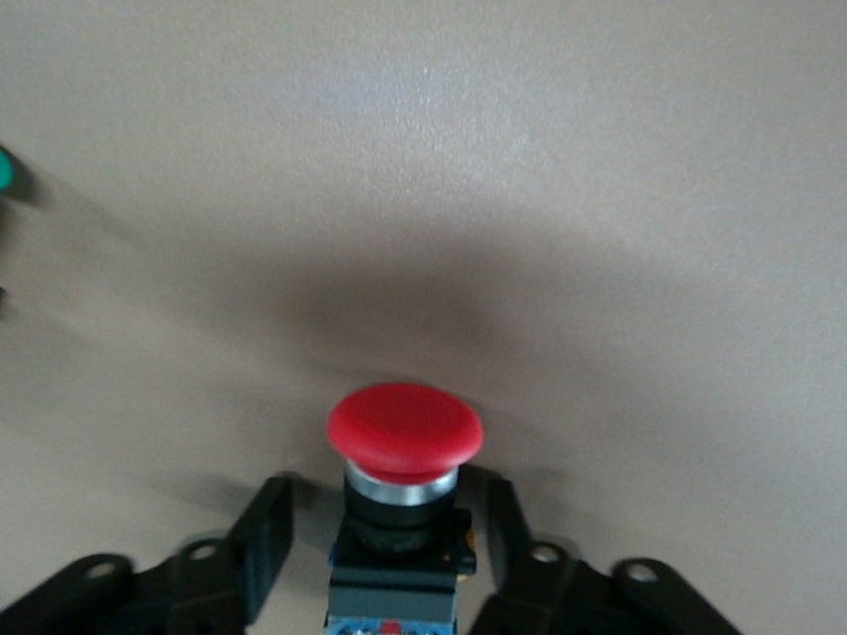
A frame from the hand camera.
The picture puts the red button @ (406, 433) at a depth of 4.9 inches.
For the red button @ (406, 433), the width is 1.5 inches.
